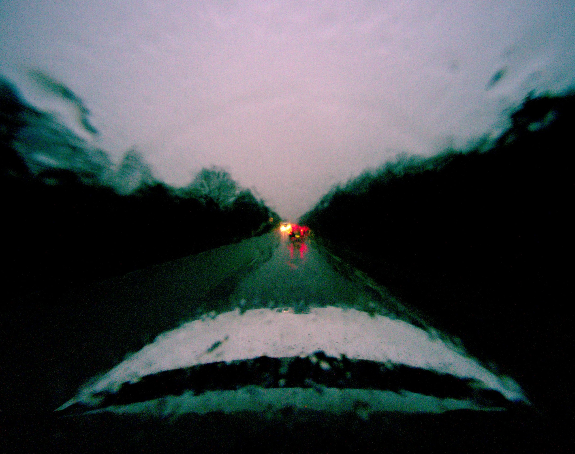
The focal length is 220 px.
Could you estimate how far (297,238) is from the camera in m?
23.4

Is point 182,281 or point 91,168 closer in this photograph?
point 182,281

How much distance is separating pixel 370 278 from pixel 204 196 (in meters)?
26.3

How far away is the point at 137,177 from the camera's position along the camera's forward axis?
15.0m

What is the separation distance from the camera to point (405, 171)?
50.6ft

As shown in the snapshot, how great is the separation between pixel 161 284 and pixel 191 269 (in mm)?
2106

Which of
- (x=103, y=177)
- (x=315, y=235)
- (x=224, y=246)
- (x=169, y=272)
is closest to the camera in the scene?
(x=169, y=272)

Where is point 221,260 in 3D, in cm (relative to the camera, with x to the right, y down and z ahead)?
(-310, 157, 1018)

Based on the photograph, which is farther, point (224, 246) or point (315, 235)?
point (315, 235)

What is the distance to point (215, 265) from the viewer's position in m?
9.08

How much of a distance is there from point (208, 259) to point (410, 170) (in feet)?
47.4

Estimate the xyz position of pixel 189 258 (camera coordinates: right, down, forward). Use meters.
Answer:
(-5.03, 1.60, 11.25)

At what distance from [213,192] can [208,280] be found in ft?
101

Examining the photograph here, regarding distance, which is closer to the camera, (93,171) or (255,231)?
(93,171)

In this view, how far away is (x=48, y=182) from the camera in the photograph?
10727 millimetres

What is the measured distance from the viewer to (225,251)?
548 inches

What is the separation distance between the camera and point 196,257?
11.0 m

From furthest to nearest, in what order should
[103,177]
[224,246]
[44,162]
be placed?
[224,246] → [103,177] → [44,162]

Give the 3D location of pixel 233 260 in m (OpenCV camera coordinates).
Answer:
(-2.52, 1.54, 10.16)

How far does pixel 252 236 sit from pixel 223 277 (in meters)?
28.2

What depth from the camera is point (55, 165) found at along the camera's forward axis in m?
10.4

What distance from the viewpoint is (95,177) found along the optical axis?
12.1 m

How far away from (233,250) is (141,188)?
7.80 metres
